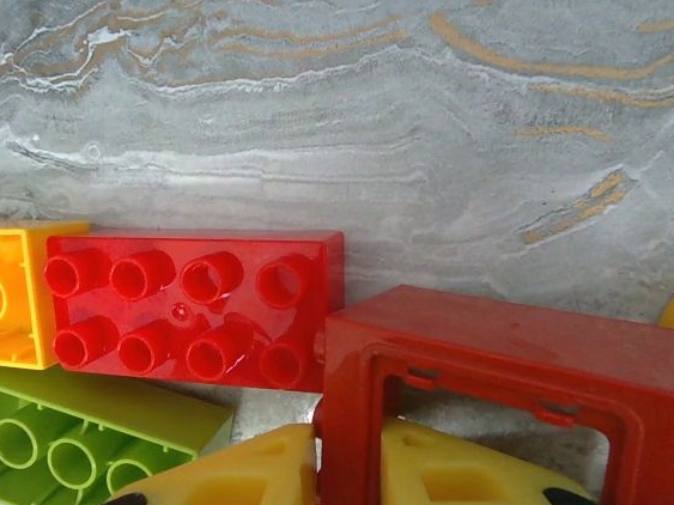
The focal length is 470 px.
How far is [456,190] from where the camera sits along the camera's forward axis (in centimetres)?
10.1

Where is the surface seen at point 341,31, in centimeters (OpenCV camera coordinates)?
(0.1, -4.7, 10.1)

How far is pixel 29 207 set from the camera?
12.4 cm

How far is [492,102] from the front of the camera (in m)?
0.097

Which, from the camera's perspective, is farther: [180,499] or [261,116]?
[261,116]

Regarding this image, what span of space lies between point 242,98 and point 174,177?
0.084 feet

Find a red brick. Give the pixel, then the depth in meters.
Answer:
(194, 306), 0.098 meters

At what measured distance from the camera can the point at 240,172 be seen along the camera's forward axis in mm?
111

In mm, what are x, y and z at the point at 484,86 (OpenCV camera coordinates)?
(30, -34, 97)

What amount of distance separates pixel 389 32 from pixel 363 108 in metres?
0.016

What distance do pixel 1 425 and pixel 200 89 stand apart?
0.306 ft

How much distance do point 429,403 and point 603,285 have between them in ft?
0.153

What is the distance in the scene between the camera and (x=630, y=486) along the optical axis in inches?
2.57

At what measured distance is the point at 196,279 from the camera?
3.75 inches

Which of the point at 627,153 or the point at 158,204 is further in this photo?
the point at 158,204

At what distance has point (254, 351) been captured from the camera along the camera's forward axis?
3.79 inches

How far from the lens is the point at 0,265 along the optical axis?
10.2 cm

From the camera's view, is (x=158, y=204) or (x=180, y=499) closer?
(x=180, y=499)
